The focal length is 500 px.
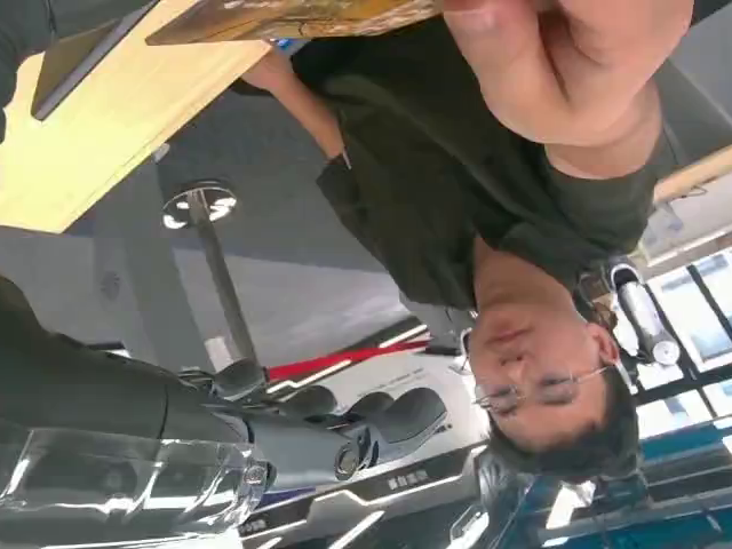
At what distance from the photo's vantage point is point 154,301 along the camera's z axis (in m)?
1.50

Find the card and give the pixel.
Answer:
(297,17)

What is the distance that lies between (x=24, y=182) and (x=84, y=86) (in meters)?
0.18

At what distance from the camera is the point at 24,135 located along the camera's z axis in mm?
534

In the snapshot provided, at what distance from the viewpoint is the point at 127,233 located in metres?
1.53

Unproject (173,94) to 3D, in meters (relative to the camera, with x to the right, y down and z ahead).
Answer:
(-0.232, -0.217, 0.576)

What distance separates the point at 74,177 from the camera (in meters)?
0.63

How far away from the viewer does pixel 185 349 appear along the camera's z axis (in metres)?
1.49

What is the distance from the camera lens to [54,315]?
259.3cm

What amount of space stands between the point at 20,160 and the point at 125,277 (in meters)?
0.97

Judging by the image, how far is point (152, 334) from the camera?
4.678 ft

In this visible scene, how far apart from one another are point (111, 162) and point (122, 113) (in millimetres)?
89

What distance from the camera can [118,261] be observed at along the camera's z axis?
1490mm

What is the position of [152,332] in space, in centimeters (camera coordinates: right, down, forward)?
(-63.9, 17.3, 142.9)
